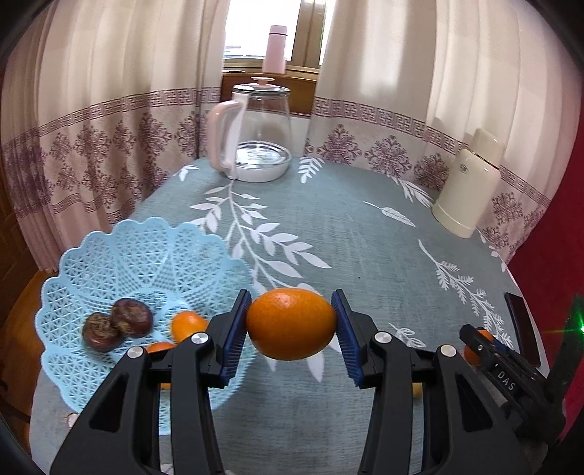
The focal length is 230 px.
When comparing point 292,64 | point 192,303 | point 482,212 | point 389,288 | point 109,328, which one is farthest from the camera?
point 292,64

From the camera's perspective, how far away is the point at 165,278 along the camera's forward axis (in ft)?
0.727

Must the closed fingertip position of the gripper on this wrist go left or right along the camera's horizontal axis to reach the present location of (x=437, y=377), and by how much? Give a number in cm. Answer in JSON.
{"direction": "right", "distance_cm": 5.2}

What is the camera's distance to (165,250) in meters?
0.226

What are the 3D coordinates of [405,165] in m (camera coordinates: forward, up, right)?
(0.576, 0.219, 0.342)

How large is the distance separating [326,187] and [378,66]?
390 millimetres

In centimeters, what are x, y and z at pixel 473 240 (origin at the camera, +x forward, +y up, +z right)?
(40.5, -0.1, 43.9)

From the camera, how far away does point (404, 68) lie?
0.414 m

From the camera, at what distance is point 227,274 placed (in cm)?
21.4

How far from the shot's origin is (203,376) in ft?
0.203

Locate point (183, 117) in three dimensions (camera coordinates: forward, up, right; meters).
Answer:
(0.505, 0.339, -0.295)

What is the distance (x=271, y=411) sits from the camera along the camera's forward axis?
146mm

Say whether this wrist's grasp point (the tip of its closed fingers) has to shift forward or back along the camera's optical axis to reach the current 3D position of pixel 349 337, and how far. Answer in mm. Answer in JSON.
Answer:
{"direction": "back", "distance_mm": 47}

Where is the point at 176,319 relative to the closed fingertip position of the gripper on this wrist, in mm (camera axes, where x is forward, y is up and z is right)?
(34, -33, -96)

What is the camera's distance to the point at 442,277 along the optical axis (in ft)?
0.966

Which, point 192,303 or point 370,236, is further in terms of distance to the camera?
point 370,236

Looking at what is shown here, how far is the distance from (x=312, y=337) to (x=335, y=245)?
0.767 feet

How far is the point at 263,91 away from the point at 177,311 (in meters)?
0.369

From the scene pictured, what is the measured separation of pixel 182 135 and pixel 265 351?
0.634m

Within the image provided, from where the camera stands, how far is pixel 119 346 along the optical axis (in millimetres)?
147

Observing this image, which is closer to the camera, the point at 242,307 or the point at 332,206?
the point at 242,307

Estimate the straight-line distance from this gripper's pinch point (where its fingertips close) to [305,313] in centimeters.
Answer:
3.4

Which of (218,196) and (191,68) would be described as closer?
(218,196)

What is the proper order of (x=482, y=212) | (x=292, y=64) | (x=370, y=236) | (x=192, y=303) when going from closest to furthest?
(x=192, y=303) < (x=370, y=236) < (x=482, y=212) < (x=292, y=64)

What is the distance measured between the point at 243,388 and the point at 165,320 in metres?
0.101

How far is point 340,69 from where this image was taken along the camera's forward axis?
42.6 cm

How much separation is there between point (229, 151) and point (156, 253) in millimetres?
253
